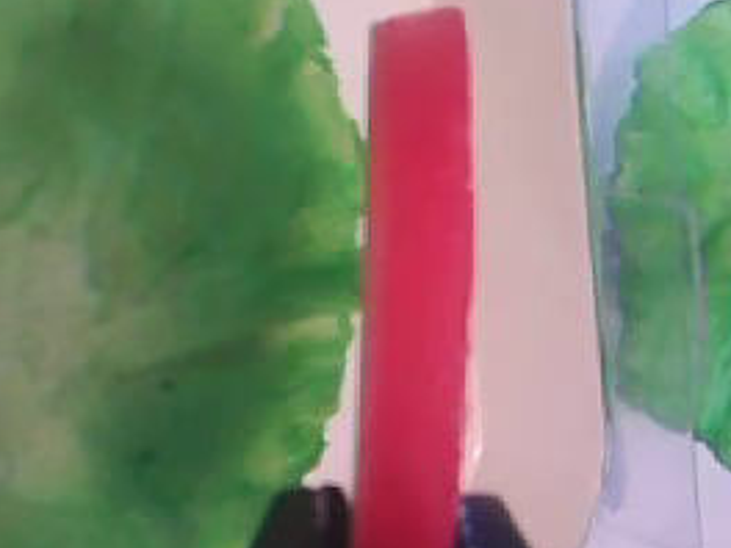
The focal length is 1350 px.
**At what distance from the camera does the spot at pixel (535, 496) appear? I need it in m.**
0.266 metres

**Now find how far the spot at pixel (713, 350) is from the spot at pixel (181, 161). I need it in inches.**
6.1 inches

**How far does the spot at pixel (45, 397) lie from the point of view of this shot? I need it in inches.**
7.0 inches

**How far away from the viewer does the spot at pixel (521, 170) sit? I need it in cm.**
24.5 centimetres

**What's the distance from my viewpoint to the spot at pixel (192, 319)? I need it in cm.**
19.0 centimetres

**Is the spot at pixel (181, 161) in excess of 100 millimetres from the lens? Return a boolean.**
True

